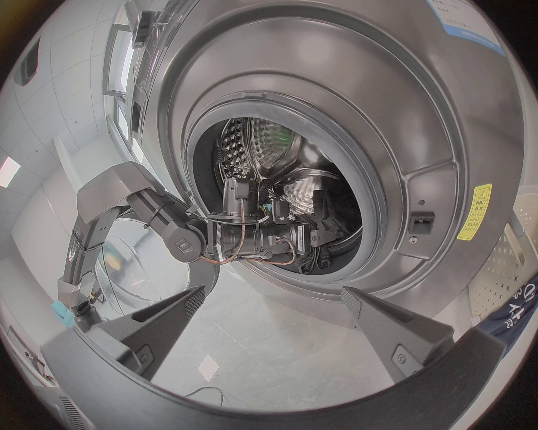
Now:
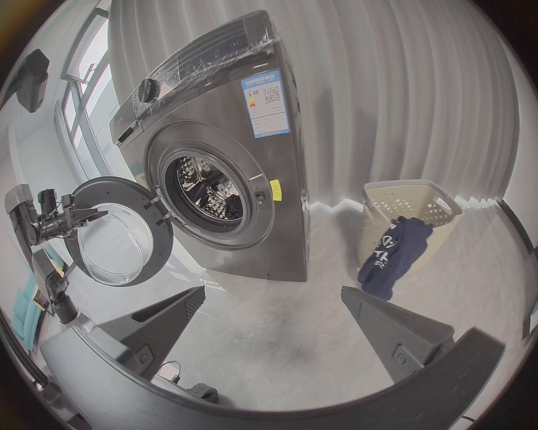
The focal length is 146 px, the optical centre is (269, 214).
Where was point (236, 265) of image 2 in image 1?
[308, 307]
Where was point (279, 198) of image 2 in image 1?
[470, 236]
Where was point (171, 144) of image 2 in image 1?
[189, 106]
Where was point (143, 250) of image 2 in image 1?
[176, 280]
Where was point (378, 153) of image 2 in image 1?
out of view
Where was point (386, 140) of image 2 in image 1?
out of view
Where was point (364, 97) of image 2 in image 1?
out of view
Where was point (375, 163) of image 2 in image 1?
out of view
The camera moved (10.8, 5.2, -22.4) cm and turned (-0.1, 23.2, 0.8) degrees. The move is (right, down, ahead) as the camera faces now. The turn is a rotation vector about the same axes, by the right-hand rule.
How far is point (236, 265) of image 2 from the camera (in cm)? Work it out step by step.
Match in image 1: (308, 307)
Lens distortion: too large to triangulate
Depth ≈ 62.4 cm
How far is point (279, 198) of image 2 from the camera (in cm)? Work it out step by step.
Match in image 1: (470, 236)
Lens distortion: too large to triangulate
Depth ≈ 34.0 cm
